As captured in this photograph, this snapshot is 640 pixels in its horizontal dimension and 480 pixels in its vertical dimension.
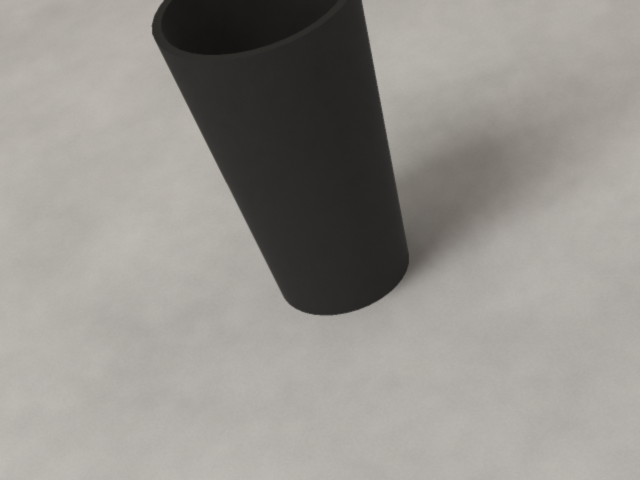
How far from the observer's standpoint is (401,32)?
0.71 m

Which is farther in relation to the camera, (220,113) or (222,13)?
(222,13)

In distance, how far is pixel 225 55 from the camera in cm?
51.0

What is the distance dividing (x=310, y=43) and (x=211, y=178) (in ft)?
0.54

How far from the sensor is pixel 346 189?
0.55 m

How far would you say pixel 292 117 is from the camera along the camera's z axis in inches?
20.58

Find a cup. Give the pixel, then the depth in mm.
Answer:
(295, 139), 528 mm

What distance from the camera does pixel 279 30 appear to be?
1.872 feet

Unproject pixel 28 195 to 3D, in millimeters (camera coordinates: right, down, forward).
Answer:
(-117, -18, 691)

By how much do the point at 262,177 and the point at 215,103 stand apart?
3.1 cm

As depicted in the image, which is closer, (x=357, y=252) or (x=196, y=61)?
(x=196, y=61)

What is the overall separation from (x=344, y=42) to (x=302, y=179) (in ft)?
0.15

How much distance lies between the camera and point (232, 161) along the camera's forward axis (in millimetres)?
542

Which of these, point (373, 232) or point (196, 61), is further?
point (373, 232)

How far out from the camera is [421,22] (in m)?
0.71

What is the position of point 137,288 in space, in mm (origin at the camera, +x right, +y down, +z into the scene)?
(-66, 18, 622)

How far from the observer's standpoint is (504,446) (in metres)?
0.51

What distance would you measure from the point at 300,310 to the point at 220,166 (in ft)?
0.21
